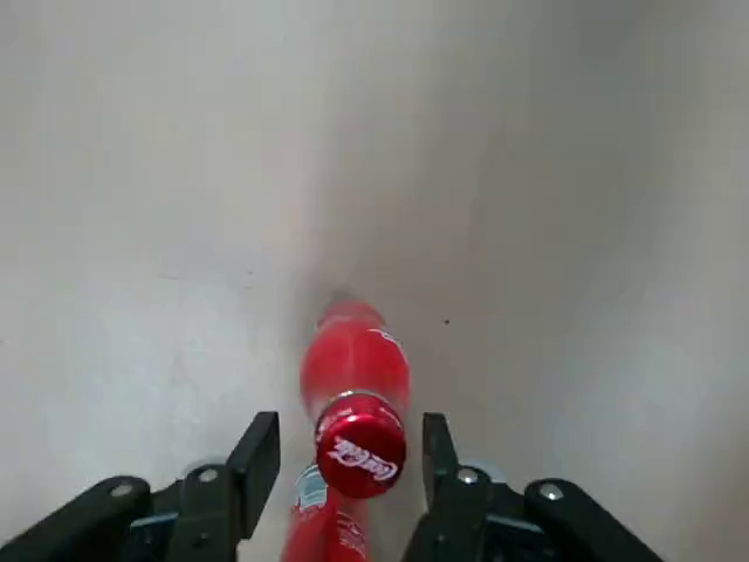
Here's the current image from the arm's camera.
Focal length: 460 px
The estimated width of the red cap at (359,432) is 1.0 in.
As far as I can tell, the red cap at (359,432) is 5.3 in from the camera.
